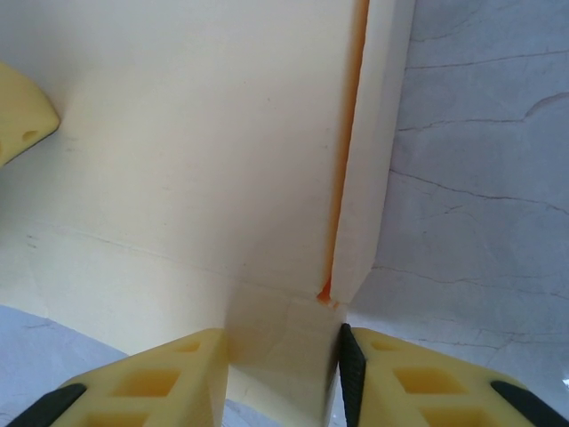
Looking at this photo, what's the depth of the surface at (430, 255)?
approximately 10 centimeters
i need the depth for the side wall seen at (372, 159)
approximately 8 centimeters
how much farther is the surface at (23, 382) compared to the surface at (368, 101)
approximately 14 centimeters
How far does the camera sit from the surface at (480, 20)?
approximately 9 centimeters
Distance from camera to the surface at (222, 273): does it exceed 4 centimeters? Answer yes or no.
yes
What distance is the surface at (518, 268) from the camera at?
approximately 9 centimeters
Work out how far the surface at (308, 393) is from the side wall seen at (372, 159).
approximately 6 centimeters
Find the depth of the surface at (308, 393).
approximately 9 centimeters
